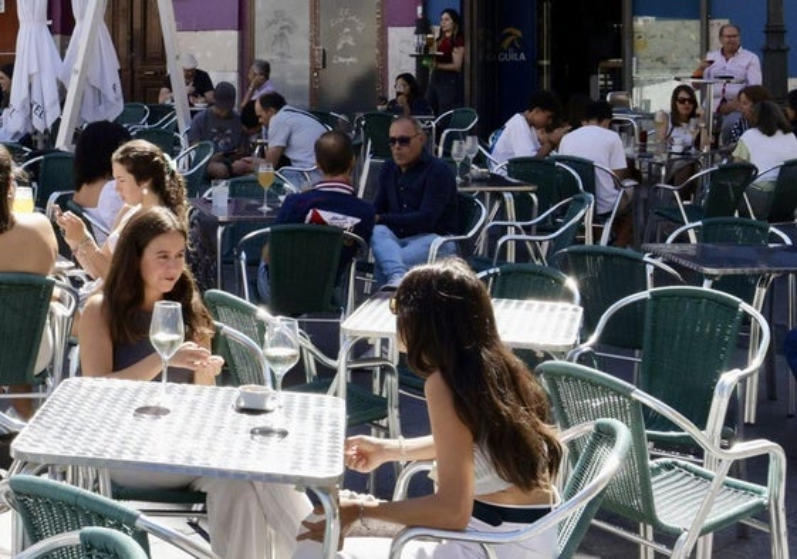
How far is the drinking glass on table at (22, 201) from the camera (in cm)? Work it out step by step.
Edges: (23, 186), (23, 213)
Real size ≈ 11.4 cm
Apparent size = 213 − 186 = 27 px
Focal length ≈ 1690 px
Depth = focal length × real size / apparent size = 1690 × 11.4 / 27 = 713.6 cm
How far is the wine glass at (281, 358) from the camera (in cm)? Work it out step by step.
Edges: (273, 317), (281, 390)
Real size ≈ 18.9 cm
Apparent size = √((281 − 273)² + (390 − 317)²) = 73 px
Depth = focal length × real size / apparent size = 1690 × 18.9 / 73 = 437.5 cm
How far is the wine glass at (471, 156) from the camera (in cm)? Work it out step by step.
Edges: (471, 135), (471, 171)
Real size ≈ 22.8 cm
Apparent size = 171 − 135 = 36 px
Depth = focal length × real size / apparent size = 1690 × 22.8 / 36 = 1070.3 cm
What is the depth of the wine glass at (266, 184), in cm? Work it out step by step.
Edges: (266, 162), (266, 212)
Real size ≈ 26.4 cm
Apparent size = 212 − 162 = 50 px
Depth = focal length × real size / apparent size = 1690 × 26.4 / 50 = 892.3 cm
